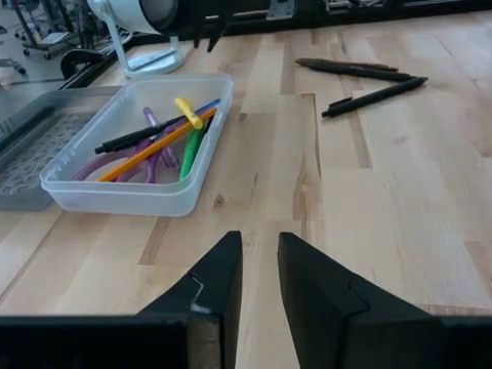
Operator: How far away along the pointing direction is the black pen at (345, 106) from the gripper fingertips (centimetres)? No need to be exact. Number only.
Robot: 27
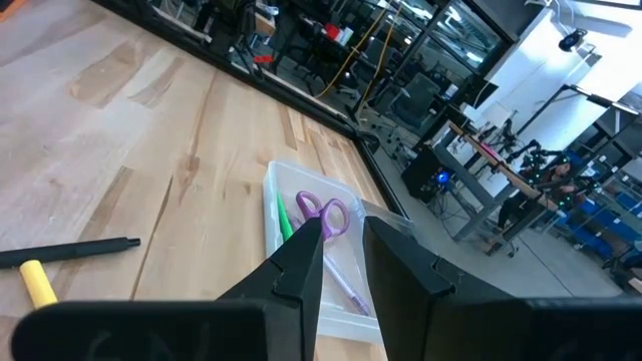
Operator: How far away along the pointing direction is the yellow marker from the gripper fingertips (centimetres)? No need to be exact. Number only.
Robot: 6
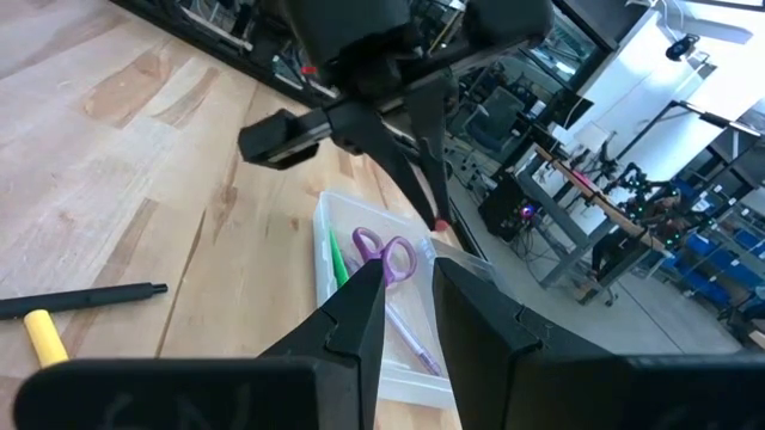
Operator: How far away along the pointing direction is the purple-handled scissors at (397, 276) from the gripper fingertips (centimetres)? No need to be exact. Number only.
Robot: 24
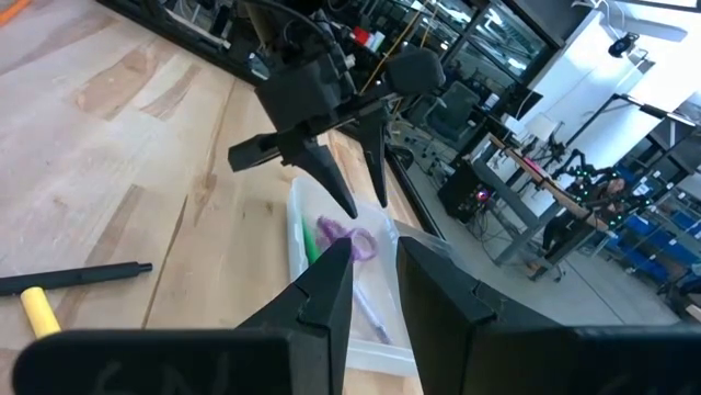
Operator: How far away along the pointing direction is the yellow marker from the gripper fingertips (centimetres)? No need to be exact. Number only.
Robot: 6
